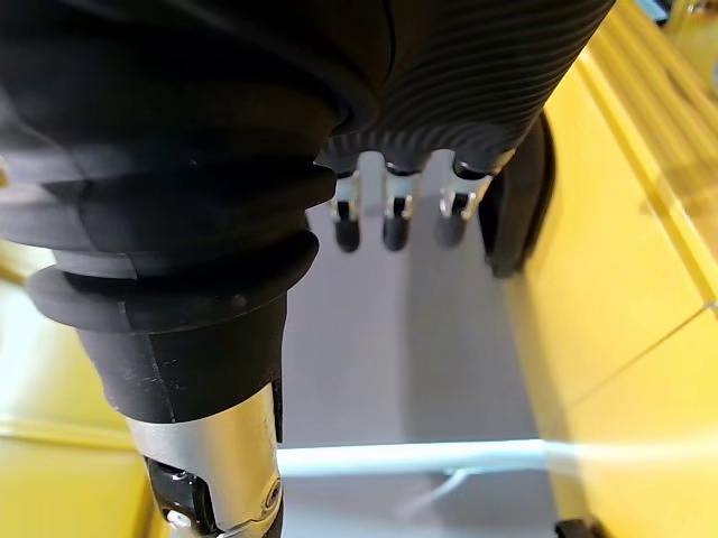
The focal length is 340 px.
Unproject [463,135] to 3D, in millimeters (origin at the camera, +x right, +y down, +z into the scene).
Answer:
(32, -42, 96)

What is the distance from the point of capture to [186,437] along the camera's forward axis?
76 millimetres

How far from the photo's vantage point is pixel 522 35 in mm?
65

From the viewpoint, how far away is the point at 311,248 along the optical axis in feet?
0.243

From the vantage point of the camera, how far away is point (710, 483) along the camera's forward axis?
0.702 feet

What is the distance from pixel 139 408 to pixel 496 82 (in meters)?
0.105

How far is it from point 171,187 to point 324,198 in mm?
32

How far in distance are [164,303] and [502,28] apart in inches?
3.08

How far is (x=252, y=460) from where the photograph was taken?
0.289 feet

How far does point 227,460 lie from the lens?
0.083 m

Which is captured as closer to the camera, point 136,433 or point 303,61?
point 303,61

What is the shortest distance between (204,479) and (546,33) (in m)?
0.122

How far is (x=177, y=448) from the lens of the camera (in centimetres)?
7.7

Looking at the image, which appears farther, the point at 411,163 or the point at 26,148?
the point at 411,163

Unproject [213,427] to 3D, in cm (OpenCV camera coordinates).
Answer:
(-3.1, 3.3, 7.7)

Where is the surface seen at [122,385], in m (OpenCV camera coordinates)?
(-0.046, 0.020, 0.068)

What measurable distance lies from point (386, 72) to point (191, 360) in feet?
0.222

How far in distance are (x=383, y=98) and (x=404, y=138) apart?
19 millimetres

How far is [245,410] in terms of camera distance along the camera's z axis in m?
0.080

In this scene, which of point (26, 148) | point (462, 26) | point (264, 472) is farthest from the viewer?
point (264, 472)

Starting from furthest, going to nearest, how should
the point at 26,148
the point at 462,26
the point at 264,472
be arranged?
1. the point at 264,472
2. the point at 462,26
3. the point at 26,148

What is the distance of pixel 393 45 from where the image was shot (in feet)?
0.202

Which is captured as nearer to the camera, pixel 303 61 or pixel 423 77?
pixel 303 61
